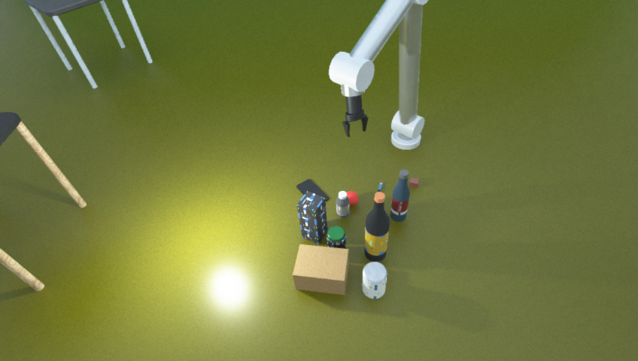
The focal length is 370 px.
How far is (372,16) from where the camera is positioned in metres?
2.712

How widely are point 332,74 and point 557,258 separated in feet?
3.183

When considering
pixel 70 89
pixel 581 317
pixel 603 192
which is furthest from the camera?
pixel 70 89

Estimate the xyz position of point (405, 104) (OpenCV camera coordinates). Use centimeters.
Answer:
(35.5, -31.2, 149.9)

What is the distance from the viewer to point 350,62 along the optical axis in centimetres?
114.5

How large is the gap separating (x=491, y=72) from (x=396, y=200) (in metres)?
1.241

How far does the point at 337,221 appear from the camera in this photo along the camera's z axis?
1.403 metres

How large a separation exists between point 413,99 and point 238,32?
170.5cm

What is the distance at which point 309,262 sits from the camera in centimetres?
117.9

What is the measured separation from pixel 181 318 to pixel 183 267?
192 mm

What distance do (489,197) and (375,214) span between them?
589 mm

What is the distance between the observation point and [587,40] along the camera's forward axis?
2.260 m

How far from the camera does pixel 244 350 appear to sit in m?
1.088

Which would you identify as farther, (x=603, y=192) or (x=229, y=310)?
(x=603, y=192)

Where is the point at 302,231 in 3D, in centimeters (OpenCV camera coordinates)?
(-5.8, 18.3, 132.5)

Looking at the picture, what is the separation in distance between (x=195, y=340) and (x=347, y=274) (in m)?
0.514

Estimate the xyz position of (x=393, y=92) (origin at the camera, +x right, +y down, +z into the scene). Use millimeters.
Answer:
(408, -481, 1997)

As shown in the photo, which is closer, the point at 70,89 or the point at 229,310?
the point at 229,310

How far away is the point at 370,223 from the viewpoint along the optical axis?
1.141 meters

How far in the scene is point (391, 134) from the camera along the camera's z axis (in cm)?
169.6

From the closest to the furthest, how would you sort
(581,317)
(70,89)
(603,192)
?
1. (581,317)
2. (603,192)
3. (70,89)

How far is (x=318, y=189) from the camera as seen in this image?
1.516 meters

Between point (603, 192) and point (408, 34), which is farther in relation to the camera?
point (603, 192)
